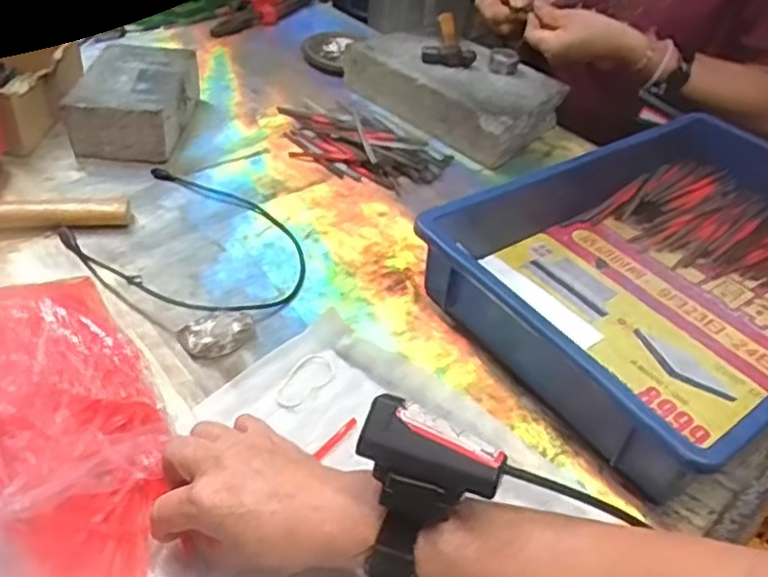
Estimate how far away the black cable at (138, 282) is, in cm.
61.6
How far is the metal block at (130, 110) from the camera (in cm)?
75.4
